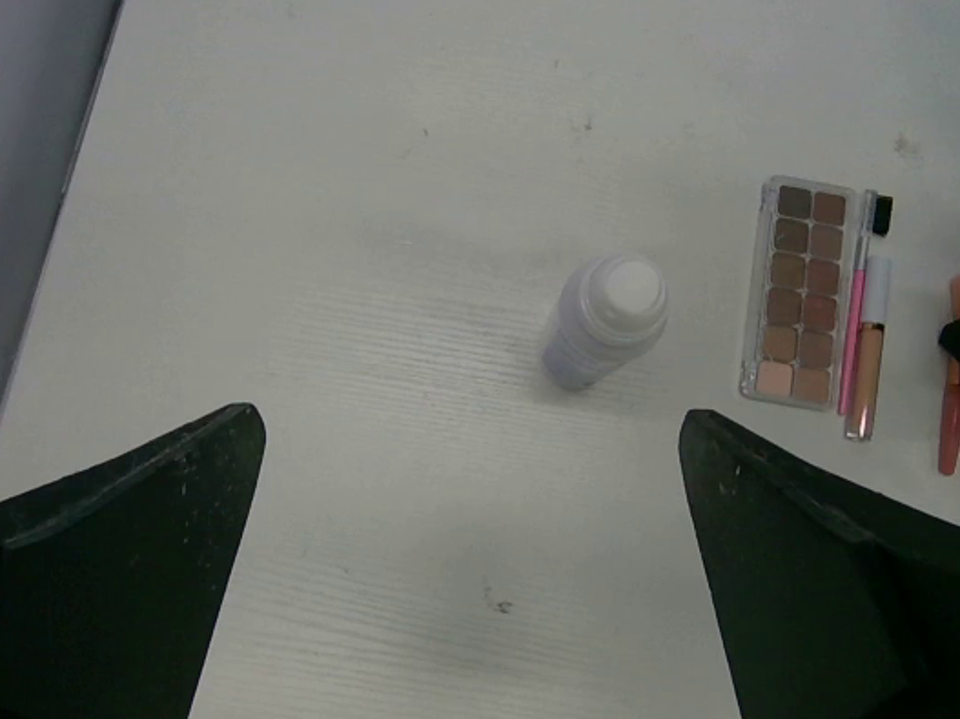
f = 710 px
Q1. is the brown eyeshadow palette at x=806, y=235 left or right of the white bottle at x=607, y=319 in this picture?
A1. Right.

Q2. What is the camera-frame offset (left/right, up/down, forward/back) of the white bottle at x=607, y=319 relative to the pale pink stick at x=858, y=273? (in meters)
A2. Left by 0.170 meters, down by 0.031 meters and back by 0.158 meters.

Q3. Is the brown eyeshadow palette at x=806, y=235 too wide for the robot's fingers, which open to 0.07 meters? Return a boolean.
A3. False

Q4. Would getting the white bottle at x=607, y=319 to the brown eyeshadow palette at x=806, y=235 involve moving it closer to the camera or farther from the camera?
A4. Farther.

